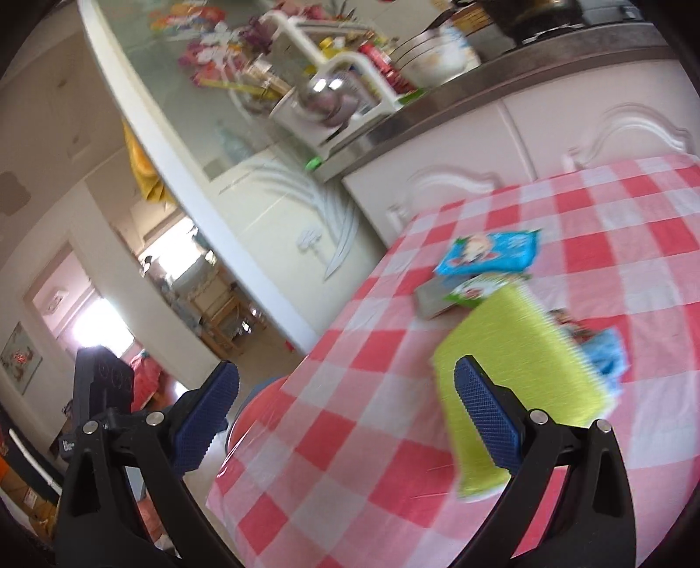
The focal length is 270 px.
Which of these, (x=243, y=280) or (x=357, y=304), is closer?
(x=357, y=304)

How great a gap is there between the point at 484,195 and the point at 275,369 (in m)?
1.66

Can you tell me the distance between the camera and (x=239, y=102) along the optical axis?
1.737 feet

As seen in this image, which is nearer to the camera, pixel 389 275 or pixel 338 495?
pixel 338 495

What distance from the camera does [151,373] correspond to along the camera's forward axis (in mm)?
3028

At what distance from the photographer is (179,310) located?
7.031 feet

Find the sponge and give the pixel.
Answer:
[516, 388]

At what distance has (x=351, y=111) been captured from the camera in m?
0.44

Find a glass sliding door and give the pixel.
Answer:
(210,144)

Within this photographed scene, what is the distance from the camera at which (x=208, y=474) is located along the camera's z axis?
3.666 ft

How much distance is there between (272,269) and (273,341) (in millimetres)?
1651

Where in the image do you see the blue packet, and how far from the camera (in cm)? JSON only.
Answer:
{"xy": [489, 251], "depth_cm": 25.9}

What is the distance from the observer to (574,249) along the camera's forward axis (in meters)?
0.19

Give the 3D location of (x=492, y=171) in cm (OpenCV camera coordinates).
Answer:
(25.0, -19.4, 38.1)

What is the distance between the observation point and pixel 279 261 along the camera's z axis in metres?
0.60

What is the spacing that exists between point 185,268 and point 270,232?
1.90 metres

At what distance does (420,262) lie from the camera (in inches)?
14.87

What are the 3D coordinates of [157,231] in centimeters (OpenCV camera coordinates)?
(-366.4, -104.3, 418.2)

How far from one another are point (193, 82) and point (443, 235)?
69.8cm

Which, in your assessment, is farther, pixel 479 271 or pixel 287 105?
pixel 287 105
